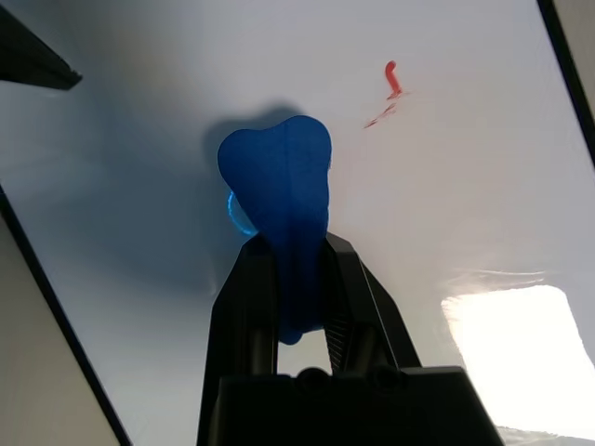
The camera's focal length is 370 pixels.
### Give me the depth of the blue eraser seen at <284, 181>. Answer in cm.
12.7 centimetres

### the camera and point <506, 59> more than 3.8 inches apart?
yes

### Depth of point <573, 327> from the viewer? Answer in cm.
16.6 centimetres

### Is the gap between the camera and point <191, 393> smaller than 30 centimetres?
yes

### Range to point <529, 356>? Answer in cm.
17.1 centimetres

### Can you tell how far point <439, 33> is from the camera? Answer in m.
0.135 metres

